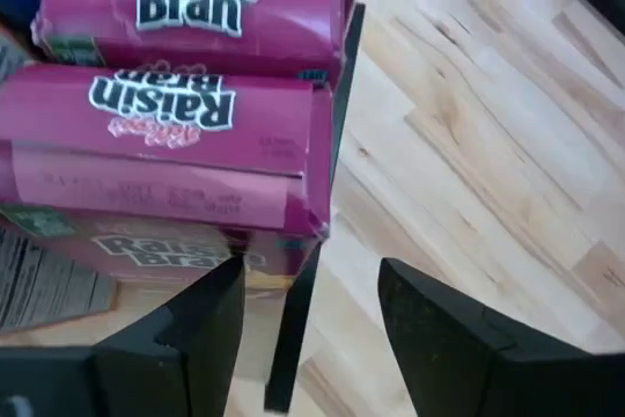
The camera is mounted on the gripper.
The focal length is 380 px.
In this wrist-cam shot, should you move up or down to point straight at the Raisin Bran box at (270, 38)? up
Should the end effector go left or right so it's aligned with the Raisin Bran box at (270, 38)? left
